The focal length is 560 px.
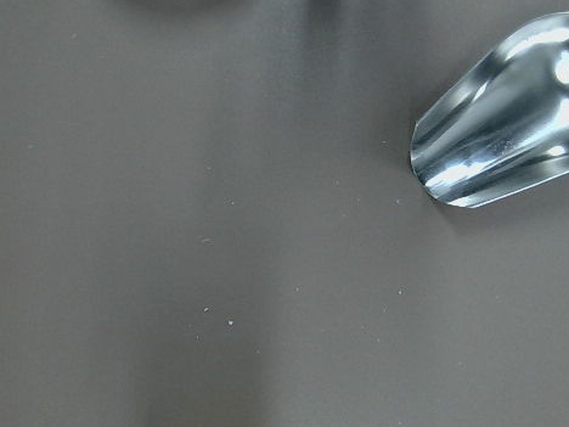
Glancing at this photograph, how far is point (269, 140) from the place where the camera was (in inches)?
15.70

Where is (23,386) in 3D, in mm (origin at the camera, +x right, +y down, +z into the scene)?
(-181, 120, 386)

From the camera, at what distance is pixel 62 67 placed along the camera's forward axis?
412 millimetres

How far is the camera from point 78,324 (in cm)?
39.0

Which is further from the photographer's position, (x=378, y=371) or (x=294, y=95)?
(x=294, y=95)

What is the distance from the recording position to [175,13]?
1.354ft

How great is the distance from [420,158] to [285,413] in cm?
19.4

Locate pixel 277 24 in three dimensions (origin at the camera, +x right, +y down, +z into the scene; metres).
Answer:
(-0.005, -0.135, 0.408)

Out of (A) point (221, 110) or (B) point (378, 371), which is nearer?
(B) point (378, 371)

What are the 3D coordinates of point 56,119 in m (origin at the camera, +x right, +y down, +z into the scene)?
(-0.164, -0.067, 0.407)

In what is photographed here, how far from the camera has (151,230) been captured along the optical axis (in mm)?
395

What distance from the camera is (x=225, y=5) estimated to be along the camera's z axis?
1.351 ft

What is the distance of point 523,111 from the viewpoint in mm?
366

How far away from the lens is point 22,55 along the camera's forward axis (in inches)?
16.30

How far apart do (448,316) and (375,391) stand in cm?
7.0

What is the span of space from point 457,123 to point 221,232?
0.175 metres

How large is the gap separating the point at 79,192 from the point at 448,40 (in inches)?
11.10

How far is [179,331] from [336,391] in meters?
0.115

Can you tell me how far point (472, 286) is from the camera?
381mm

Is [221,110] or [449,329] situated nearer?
[449,329]

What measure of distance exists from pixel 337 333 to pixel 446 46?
215 mm
